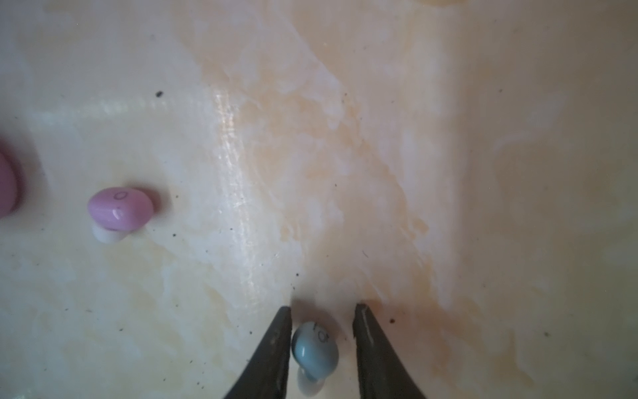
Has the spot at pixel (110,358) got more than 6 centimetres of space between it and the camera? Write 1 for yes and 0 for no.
1
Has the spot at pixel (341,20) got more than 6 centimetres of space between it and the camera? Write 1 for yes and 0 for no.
1
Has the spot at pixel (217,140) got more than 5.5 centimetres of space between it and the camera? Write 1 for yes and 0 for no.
1
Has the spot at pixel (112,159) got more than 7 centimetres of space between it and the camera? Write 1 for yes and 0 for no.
1
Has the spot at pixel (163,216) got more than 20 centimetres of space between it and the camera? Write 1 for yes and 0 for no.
0
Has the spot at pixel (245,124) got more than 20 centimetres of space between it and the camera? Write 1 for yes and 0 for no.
0
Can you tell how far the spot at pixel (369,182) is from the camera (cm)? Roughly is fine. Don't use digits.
nine centimetres
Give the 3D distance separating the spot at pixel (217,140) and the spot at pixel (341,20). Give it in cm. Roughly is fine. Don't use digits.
six centimetres
